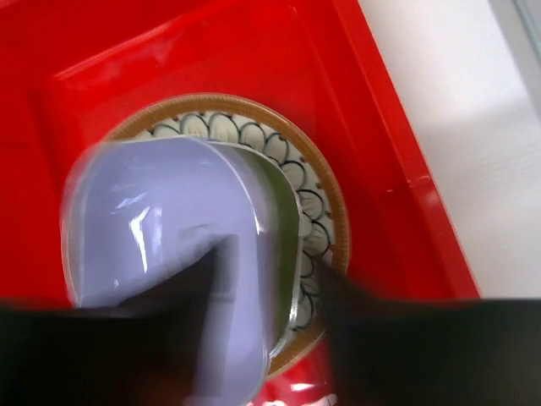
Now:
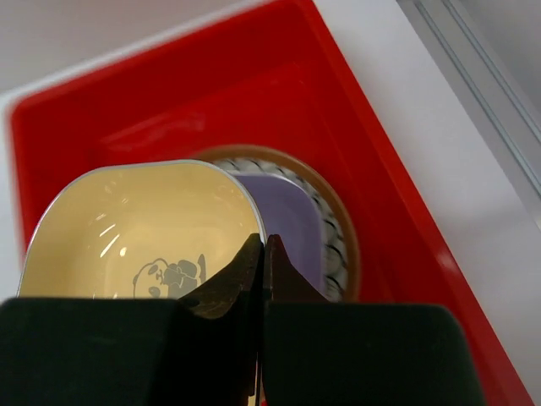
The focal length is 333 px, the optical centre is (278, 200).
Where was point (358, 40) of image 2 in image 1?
out of view
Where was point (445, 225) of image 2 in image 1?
[454, 192]
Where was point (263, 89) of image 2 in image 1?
[242, 14]
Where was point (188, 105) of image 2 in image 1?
[152, 36]
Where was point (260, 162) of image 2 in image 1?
[235, 117]
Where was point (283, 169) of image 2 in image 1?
[262, 126]
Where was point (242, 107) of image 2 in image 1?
[217, 40]
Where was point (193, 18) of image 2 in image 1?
out of view
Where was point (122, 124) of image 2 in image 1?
[75, 63]
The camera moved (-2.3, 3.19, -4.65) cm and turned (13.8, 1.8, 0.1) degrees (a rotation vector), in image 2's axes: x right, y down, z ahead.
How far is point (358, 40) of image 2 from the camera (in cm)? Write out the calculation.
Same point in image 1: out of view, so can't triangulate
Depth by eye ≈ 36.4 cm
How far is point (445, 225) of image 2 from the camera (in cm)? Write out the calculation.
Same point in image 1: (454, 192)
Lens distortion: small
Without the rotation = (454, 192) rotated by (-13.8, -1.8, -0.1) degrees = (445, 273)
Parallax in y = 273 - 225 = 48 px
Pixels from centre = 273 - 200 = 73 px
Depth = (focal length * move down - pixels from centre * move ahead) / parallax = (333 * 3.19 - 73 * (-4.65)) / 48 = (1062.27 - (-339.45)) / 48 = 1401.72 / 48 = 29.2 cm
